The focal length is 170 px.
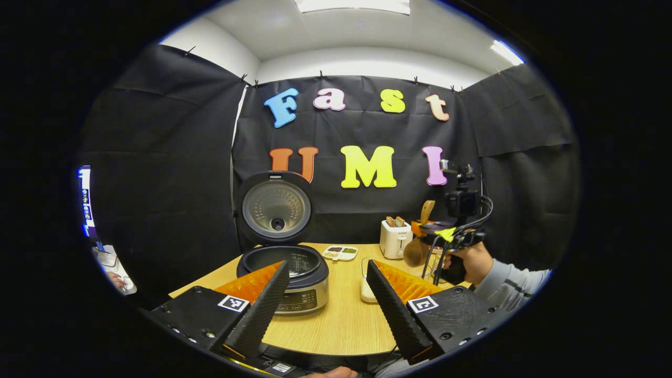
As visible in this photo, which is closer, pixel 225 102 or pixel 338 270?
pixel 338 270

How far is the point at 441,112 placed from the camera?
0.922 m

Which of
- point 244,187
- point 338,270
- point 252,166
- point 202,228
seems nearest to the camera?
point 244,187

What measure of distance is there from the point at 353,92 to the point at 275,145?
666 mm

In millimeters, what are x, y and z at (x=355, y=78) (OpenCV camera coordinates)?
(142, -917, 956)

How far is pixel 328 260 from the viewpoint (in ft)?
2.133

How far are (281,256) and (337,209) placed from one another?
1.794ft

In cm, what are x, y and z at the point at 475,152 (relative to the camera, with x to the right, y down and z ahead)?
(96.5, -29.4, 82.9)

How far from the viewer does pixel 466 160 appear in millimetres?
855

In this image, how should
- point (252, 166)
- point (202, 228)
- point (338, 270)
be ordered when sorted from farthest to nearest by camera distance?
point (252, 166)
point (202, 228)
point (338, 270)

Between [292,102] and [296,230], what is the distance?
976 mm

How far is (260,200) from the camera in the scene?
43.1 cm

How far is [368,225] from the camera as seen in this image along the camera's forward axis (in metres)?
0.939

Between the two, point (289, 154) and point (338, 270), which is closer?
point (338, 270)

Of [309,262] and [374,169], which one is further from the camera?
[374,169]

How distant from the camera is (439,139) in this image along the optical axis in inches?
36.51

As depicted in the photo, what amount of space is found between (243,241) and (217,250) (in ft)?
0.687

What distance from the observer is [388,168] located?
95.2 cm

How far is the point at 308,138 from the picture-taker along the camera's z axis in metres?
0.977

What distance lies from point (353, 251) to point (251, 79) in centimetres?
161.4

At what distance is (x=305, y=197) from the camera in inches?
17.78

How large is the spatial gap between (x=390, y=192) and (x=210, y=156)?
1.116 metres

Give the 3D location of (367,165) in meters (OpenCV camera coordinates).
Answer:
(0.189, -0.166, 0.960)
